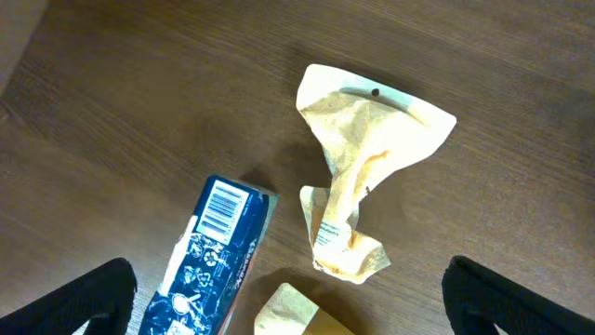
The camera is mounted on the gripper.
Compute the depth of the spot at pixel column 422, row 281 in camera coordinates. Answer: roughly 0.296 metres
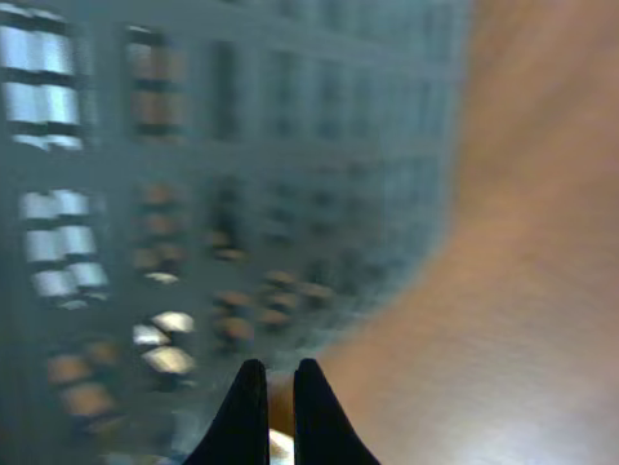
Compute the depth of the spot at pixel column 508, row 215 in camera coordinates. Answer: roughly 0.251 metres
